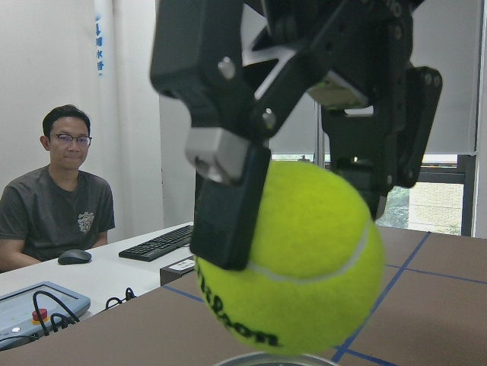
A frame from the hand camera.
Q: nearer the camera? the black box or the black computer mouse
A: the black box
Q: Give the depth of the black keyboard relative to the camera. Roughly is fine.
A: about 134cm
